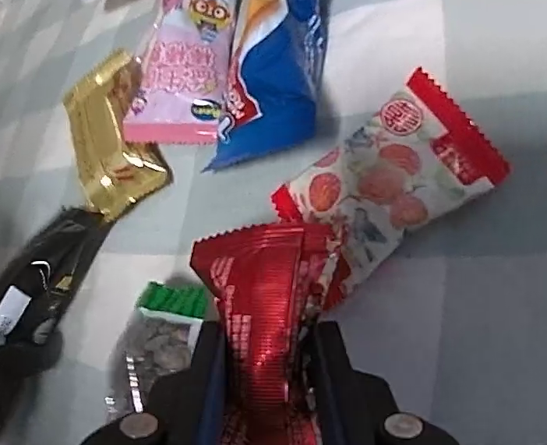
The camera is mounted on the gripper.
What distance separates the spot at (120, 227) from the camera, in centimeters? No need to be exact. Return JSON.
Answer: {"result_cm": 22}
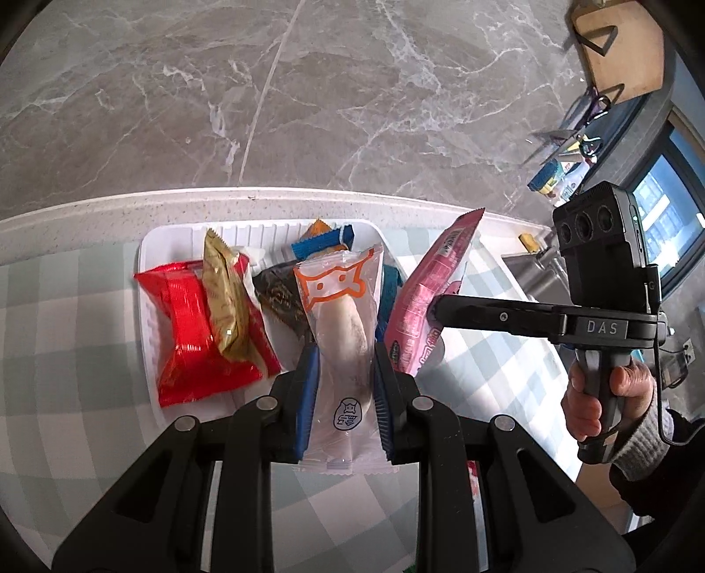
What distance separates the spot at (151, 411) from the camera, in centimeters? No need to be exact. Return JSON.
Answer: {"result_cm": 17}
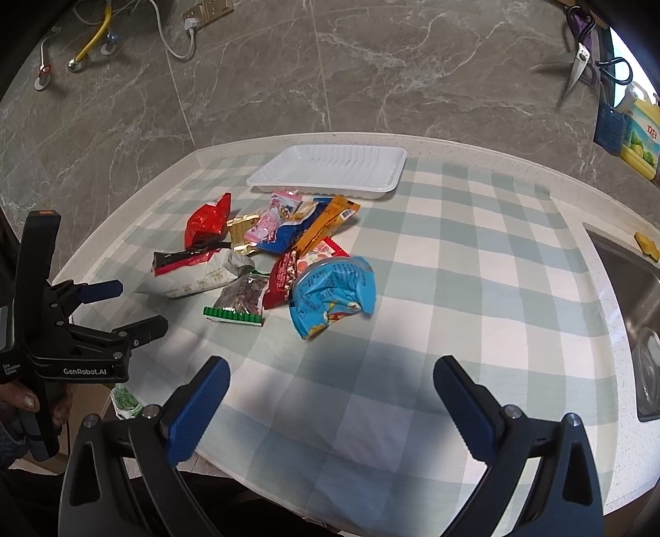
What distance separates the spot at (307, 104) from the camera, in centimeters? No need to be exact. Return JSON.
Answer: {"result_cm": 46}
